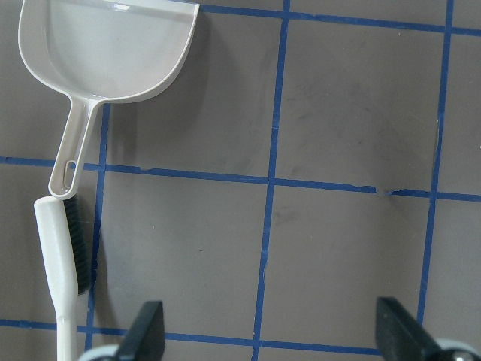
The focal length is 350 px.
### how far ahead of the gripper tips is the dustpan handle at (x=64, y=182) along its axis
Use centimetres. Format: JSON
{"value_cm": 29}

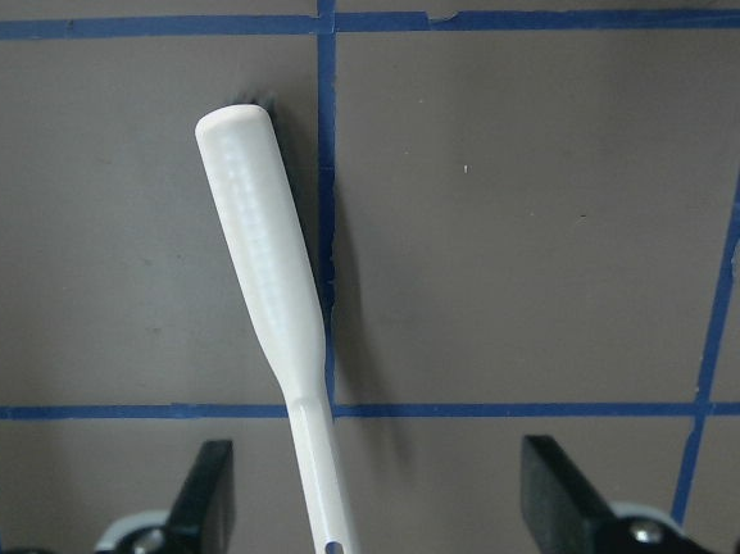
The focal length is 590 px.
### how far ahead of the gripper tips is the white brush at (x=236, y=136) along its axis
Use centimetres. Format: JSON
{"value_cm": 13}

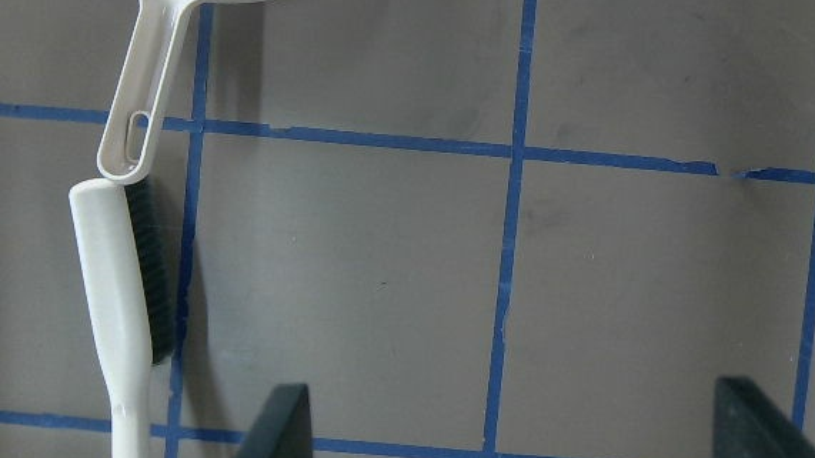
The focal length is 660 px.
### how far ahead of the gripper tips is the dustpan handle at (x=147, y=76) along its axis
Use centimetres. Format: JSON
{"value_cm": 30}

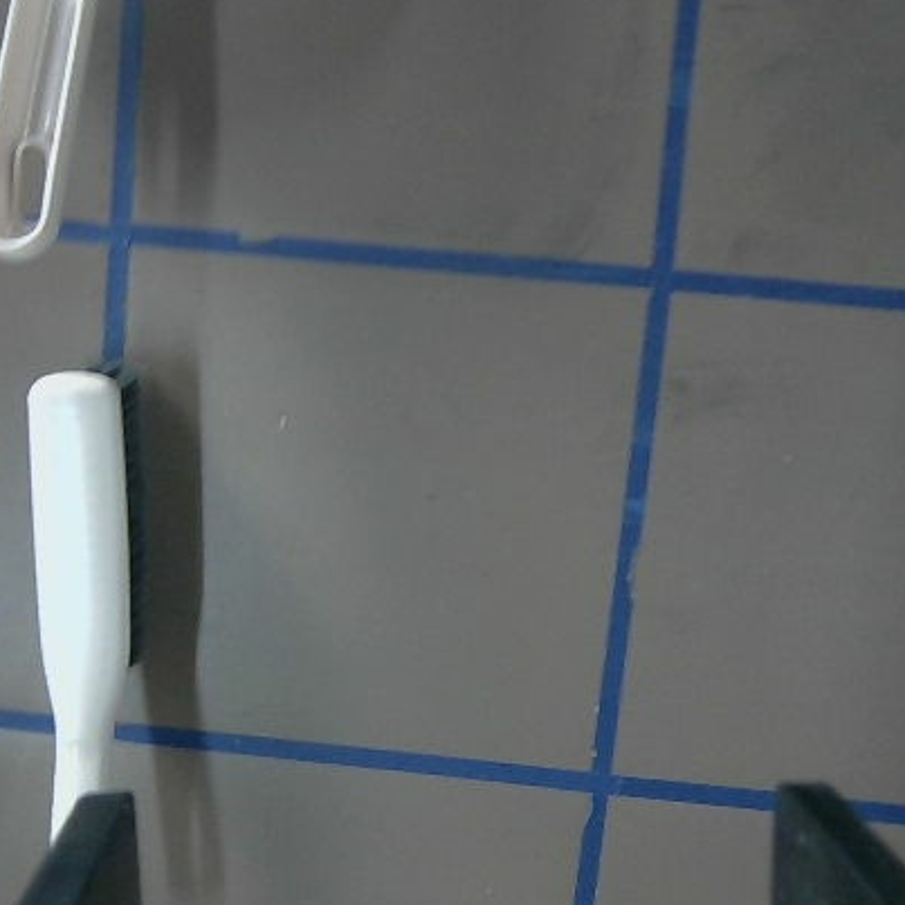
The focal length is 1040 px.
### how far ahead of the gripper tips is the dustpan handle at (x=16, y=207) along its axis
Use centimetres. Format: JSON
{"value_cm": 28}

